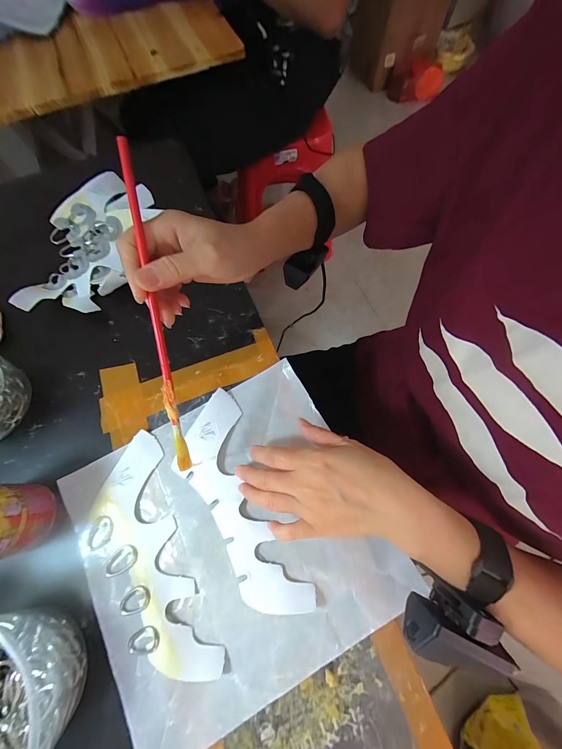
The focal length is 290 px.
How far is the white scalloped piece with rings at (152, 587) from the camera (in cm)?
27.8
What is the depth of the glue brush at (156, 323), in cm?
22.8
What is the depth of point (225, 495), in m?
0.285
